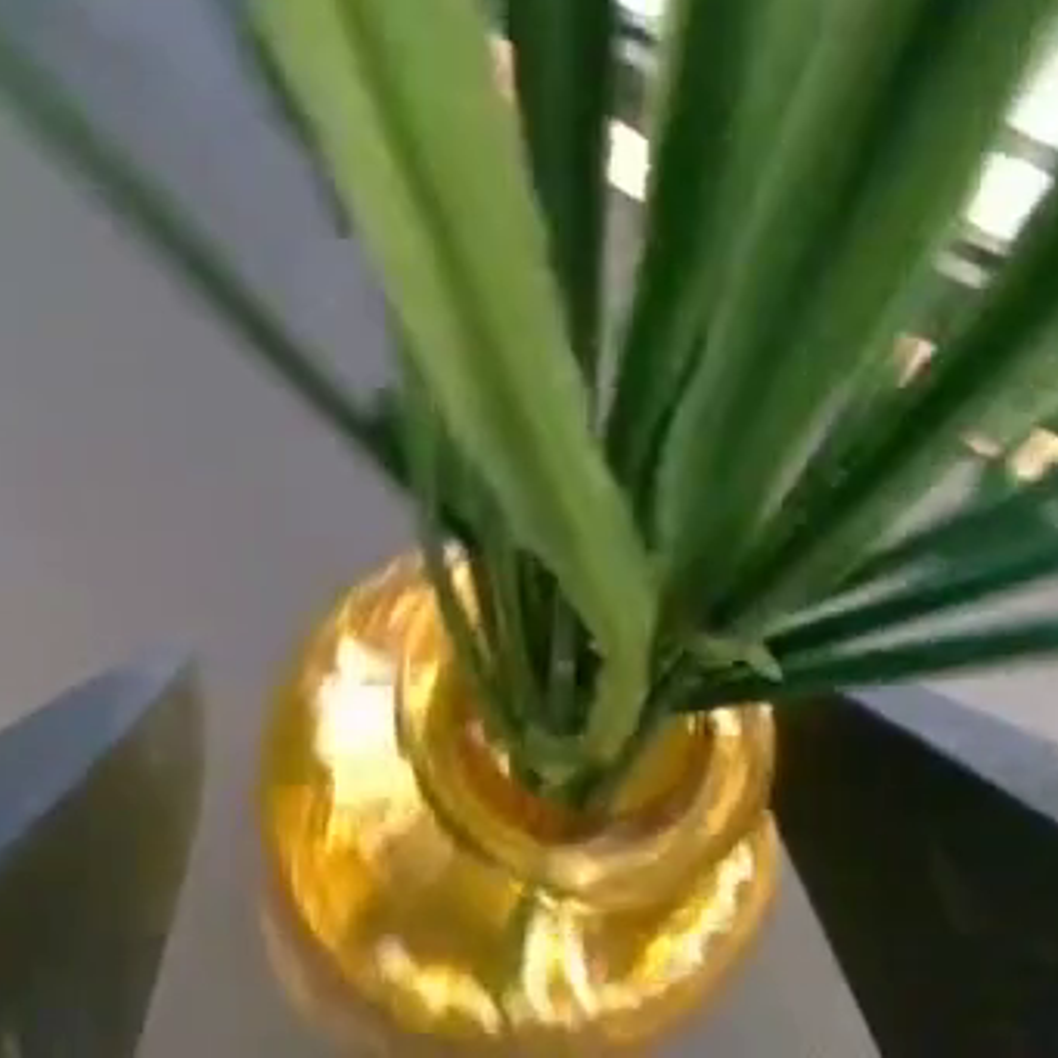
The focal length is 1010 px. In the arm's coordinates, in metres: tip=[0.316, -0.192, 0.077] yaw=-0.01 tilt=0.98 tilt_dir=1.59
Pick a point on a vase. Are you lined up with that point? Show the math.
Vase: pixel (491, 923)
Going straight down, the gripper lands at: (485, 900)
Offset right in the image ~ -0.002 m
Offset up in the image ~ -0.025 m
Image right, in the arm's axes = (cos(yaw), sin(yaw)) = (cos(-0.01), sin(-0.01)) = (1.000, -0.010)
Image up, in the arm's axes = (-sin(yaw), cos(yaw)) = (0.010, 1.000)
Move = offset right * image right + offset up * image up = -0.002 * (1.000, -0.010) + (-0.025) * (0.010, 1.000) = (-0.002, -0.025) m
Goal = tip + move = (0.316, -0.192) + (-0.002, -0.025) = (0.314, -0.217) m
Length of the move = sqrt((-0.002)**2 + (-0.025)**2) = 0.025 m
Lined up (within 0.02 m)? 0.025 >= 0.02, so no
